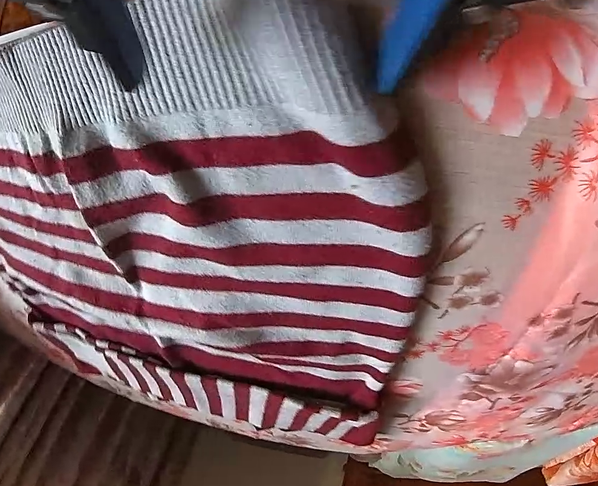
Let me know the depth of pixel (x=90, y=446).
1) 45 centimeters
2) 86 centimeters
2)
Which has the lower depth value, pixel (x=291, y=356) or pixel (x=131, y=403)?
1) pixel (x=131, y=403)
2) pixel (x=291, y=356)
2)
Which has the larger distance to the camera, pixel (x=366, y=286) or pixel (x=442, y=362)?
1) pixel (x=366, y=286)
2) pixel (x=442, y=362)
2)
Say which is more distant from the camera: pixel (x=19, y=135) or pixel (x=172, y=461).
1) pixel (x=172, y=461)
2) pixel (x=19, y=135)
1)
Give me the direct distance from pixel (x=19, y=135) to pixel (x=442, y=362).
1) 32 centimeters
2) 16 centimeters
1)
